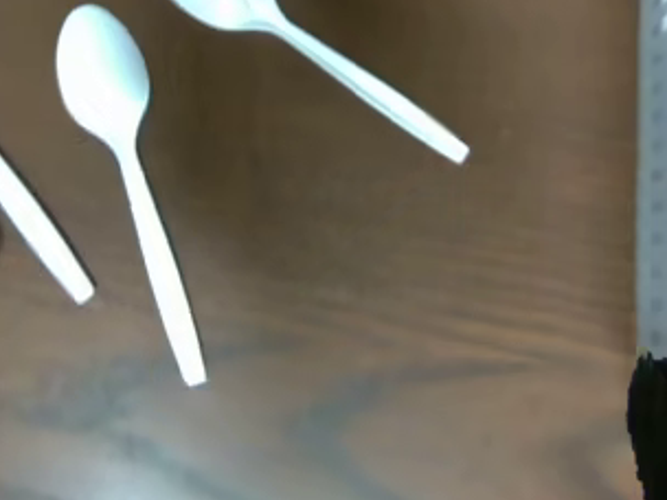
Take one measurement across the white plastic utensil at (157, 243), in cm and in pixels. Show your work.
Real span: about 16.8 cm
Endpoints: (79, 7), (203, 379)
Span in pixels = sqrt((203 - 79)^2 + (379 - 7)^2) = 392 px
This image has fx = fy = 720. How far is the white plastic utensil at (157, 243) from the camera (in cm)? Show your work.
Distance = focal length * real span / span in pixels = 720 * 16.8 / 392 = 30.9 cm
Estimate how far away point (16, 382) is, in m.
0.284
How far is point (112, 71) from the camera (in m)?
0.308
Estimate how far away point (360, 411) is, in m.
0.294
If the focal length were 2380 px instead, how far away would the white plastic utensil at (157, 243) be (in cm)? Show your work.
Distance = focal length * real span / span in pixels = 2380 * 16.8 / 392 = 102.0 cm
